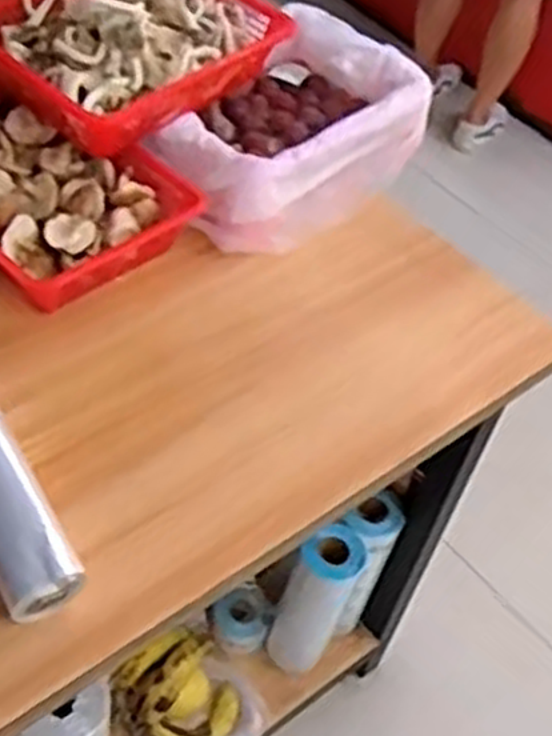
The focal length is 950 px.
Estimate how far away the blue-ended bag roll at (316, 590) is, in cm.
133.9
